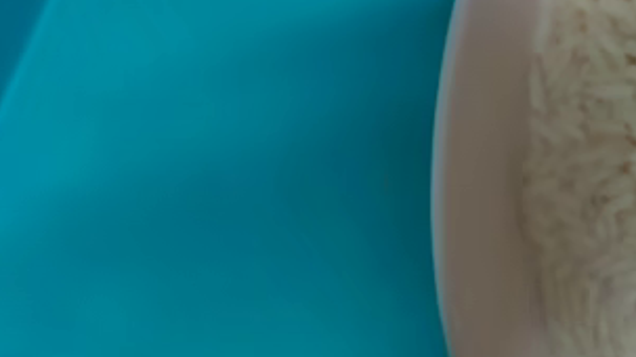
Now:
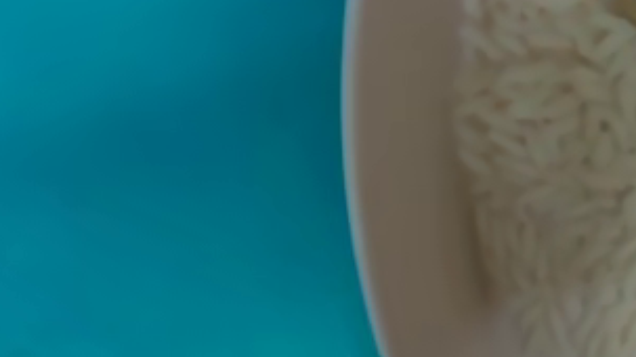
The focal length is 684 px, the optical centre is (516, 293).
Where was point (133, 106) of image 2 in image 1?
[231, 192]
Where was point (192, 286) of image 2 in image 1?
[281, 352]
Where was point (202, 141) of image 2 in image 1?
[293, 222]
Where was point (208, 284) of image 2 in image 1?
[296, 349]
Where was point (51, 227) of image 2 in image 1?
[155, 301]
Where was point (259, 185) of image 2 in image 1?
[343, 260]
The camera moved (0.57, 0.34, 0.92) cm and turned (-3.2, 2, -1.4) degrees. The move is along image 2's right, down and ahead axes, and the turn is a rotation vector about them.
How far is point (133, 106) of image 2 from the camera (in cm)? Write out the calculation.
Same point in image 1: (231, 192)
Lens distortion: small
With the camera's turn undone = (231, 192) rotated by (3.2, -2, 1.4) degrees = (203, 143)
Parallax in x = 203 − 133 = 70 px
Pixels from centre = 203 − 516 = -313 px
Depth = (focal length × move right − pixels from centre × move ahead) ÷ parallax = (684 × 0.57 − (-313) × 0.92) ÷ 70 = (389.88 − (-287.96)) ÷ 70 = 677.84 ÷ 70 = 9.7 cm
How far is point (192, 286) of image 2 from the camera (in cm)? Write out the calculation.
Same point in image 1: (281, 352)
Lens distortion: small
With the camera's turn undone = (281, 352) rotated by (3.2, -2, 1.4) degrees = (254, 308)
Parallax in x = 254 − 192 = 62 px
Pixels from centre = 254 − 516 = -262 px
Depth = (focal length × move right − pixels from centre × move ahead) ÷ parallax = (684 × 0.57 − (-262) × 0.92) ÷ 62 = (389.88 − (-241.04)) ÷ 62 = 630.92 ÷ 62 = 10.2 cm
